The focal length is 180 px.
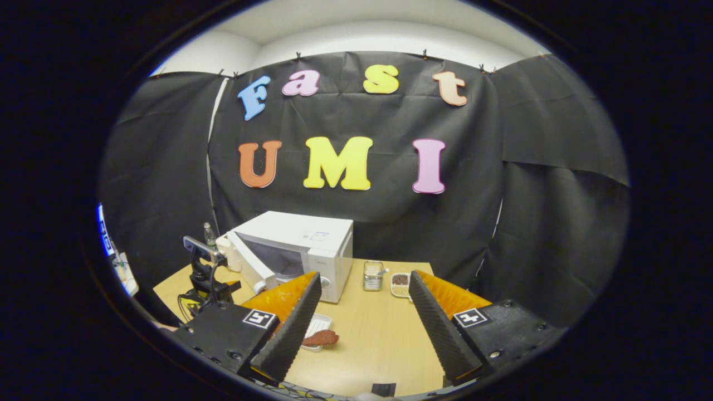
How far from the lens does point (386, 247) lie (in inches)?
37.44

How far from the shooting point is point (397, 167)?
859 mm

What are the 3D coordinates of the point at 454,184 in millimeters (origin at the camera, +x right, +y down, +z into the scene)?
(488, -122, 813)

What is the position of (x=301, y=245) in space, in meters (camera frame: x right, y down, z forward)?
(-0.177, 0.137, 0.499)

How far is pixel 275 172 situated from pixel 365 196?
21.37 inches

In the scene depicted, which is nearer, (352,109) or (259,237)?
(259,237)

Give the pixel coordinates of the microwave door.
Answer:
(249,264)

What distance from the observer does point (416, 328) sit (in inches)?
16.15

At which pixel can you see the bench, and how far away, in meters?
(379, 335), 0.396 meters

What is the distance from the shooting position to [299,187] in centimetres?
95.2

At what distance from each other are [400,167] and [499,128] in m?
0.673

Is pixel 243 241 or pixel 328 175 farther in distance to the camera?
pixel 328 175

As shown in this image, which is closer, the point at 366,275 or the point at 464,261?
the point at 366,275

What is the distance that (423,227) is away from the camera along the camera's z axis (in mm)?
891

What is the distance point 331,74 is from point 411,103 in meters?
0.521

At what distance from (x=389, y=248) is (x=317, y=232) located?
1.615ft

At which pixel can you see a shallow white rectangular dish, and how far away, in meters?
(316, 327), 0.407 meters

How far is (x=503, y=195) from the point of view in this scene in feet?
2.414

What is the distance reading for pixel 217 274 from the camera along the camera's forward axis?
1.829 ft

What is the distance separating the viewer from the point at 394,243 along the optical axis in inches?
36.93

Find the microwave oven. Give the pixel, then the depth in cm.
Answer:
(296,244), 50.0 cm
